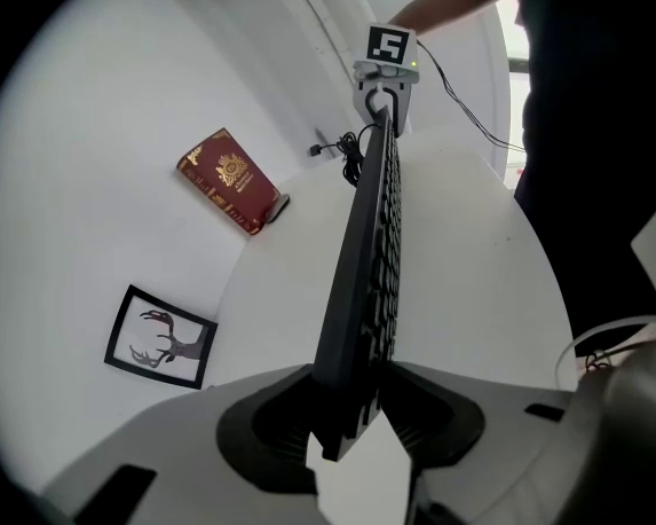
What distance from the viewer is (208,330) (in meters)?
0.320

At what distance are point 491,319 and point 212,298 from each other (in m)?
0.498

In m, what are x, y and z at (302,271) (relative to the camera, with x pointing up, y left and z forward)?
(-0.014, 0.042, 0.282)

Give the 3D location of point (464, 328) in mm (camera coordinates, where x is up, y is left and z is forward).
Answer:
(-59, -124, 122)

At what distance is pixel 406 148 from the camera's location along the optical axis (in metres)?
0.348

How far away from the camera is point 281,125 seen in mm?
647

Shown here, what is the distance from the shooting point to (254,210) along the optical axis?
45.5cm

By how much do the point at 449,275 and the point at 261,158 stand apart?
65.6 cm

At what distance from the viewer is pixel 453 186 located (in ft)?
0.719

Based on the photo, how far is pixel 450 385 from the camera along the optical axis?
57mm

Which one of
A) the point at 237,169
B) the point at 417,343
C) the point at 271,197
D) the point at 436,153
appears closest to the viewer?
the point at 417,343

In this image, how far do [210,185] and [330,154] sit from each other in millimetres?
868

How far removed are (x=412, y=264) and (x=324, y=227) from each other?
181 millimetres

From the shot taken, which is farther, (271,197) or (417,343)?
(271,197)

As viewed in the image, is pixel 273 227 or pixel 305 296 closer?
pixel 305 296

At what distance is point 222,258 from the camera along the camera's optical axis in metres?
0.409

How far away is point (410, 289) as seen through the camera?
173 mm

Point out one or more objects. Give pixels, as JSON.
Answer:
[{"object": "keyboard", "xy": [364, 266]}]
